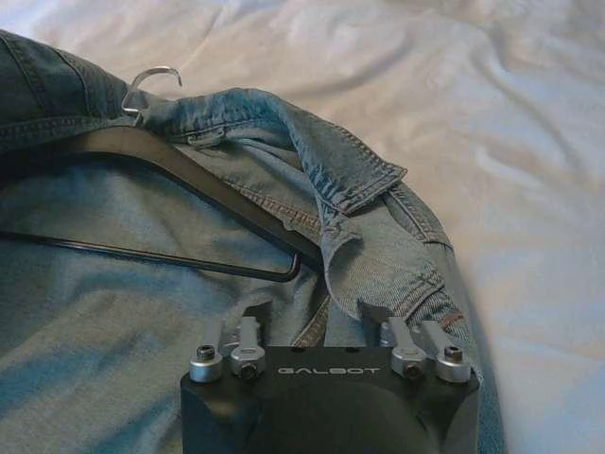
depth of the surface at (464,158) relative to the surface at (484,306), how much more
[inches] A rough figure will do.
By about 3 inches.
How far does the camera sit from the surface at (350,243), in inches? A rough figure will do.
That's 12 inches.
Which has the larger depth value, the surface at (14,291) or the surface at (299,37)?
Farther: the surface at (299,37)
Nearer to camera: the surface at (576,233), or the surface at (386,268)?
The surface at (386,268) is nearer.
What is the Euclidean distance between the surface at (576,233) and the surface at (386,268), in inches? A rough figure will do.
About 10 inches.
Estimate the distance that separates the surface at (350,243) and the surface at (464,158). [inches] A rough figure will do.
Somewhere around 9 inches.
